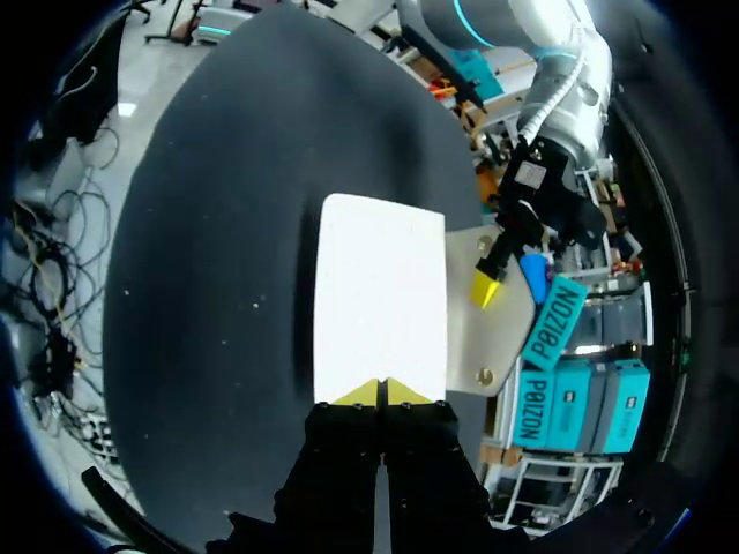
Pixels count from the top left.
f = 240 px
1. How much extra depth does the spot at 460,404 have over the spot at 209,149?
About 276 millimetres.
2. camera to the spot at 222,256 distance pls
About 180 millimetres.
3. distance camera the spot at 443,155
About 508 millimetres.
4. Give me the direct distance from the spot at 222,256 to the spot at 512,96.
About 3646 millimetres.
